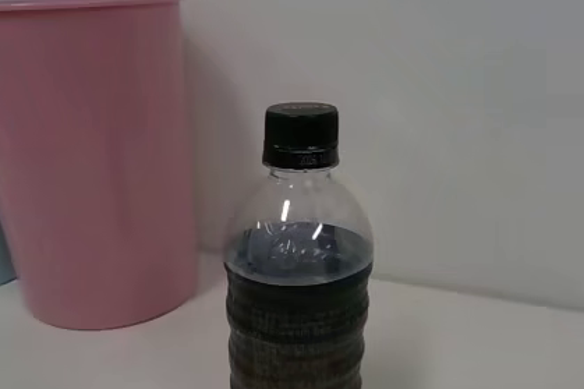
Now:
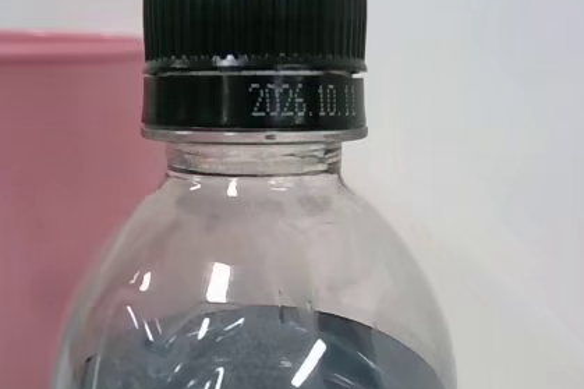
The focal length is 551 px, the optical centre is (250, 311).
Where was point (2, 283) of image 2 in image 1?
[93, 150]
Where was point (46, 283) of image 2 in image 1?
[118, 151]
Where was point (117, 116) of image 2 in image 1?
[156, 45]
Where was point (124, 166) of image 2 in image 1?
[161, 77]
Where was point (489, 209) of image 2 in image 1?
[403, 99]
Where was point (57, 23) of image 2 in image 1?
out of view
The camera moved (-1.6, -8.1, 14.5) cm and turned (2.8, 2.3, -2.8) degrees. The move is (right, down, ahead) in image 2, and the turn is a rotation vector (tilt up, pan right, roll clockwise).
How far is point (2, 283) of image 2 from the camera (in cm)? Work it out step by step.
Same point in image 1: (93, 150)
Lens distortion: small
With the camera's turn undone = (93, 150) rotated by (-2.8, -2.3, 2.8) degrees = (79, 169)
Parallax in y = 169 - 283 = -114 px
Pixels from centre = 169 - 311 = -142 px
Depth = (focal length · move down - pixels from centre · move ahead) / parallax = (551 · (-8.1) - (-142) · 14.5) / (-114) = (-4463.1 - (-2059)) / (-114) = -2404.1 / (-114) = 21.1 cm
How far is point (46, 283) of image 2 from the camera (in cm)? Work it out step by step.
Same point in image 1: (118, 151)
Lens distortion: small
With the camera's turn undone = (118, 151) rotated by (-2.8, -2.3, 2.8) degrees = (104, 172)
Parallax in y = 172 - 283 = -111 px
Pixels from centre = 172 - 311 = -139 px
Depth = (focal length · move down - pixels from centre · move ahead) / parallax = (551 · (-8.1) - (-139) · 14.5) / (-111) = (-4463.1 - (-2015.5)) / (-111) = -2447.6 / (-111) = 22.1 cm
